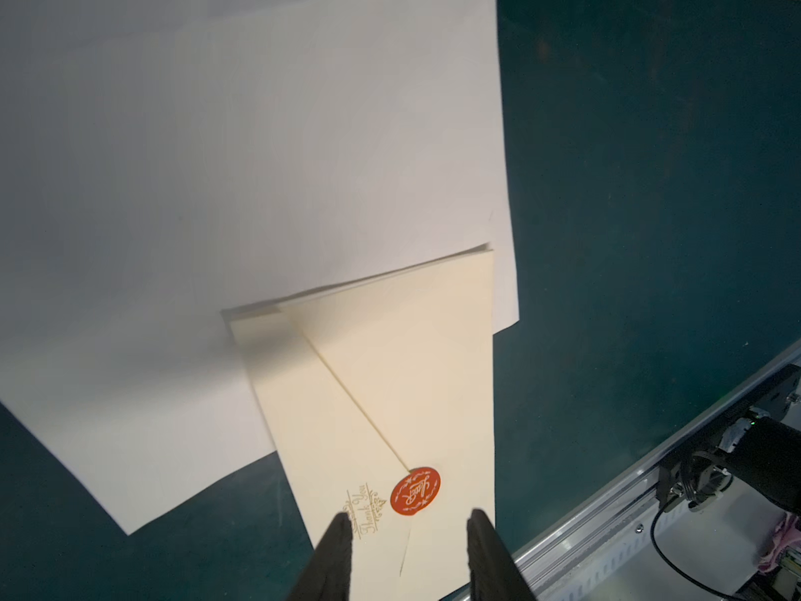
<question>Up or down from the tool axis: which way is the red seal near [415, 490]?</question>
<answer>Down</answer>
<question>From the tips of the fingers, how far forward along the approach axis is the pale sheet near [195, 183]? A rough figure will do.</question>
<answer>Around 4 centimeters</answer>
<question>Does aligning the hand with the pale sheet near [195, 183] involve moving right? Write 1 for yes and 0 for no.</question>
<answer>0</answer>
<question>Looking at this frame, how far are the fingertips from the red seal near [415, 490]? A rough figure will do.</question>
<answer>Around 10 centimeters</answer>
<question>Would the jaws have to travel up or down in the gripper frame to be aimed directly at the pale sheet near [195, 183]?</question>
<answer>Up</answer>
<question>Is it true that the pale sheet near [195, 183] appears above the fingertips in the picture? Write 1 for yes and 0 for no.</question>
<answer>1</answer>
